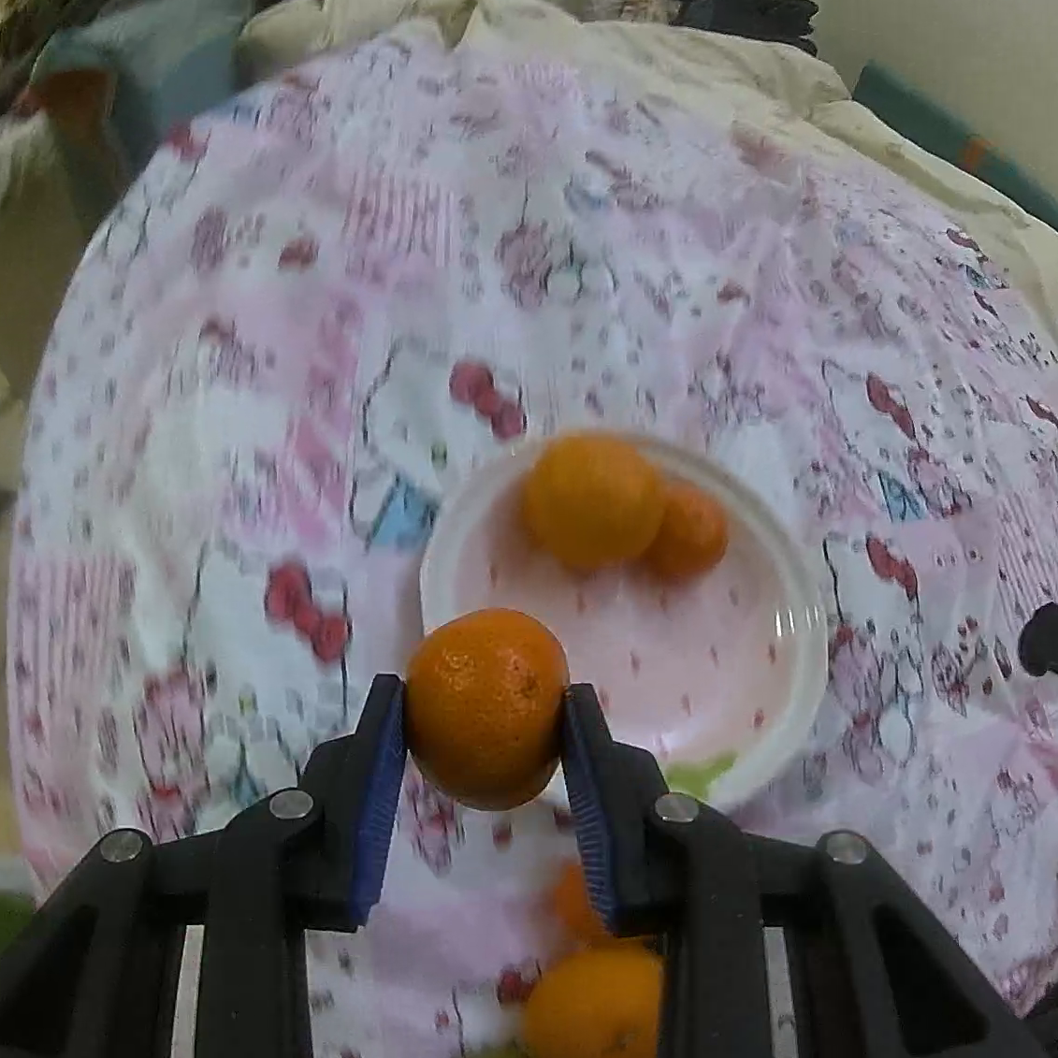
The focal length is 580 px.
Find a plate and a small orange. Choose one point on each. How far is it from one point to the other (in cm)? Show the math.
Plate: at (709, 672), depth ~ 26.2 cm
Small orange: at (485, 685), depth ~ 11.0 cm
Offset in the image plane ~ 11.5 cm
Depth offset = 26.2 - 11.0 = 15.2 cm
Total distance = sqrt(offset in the image plane**2 + depth offset**2) = sqrt(11.5**2 + 15.2**2) = 19.1 cm
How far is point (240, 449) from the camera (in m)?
0.254
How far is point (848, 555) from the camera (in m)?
0.282
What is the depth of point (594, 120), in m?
0.489
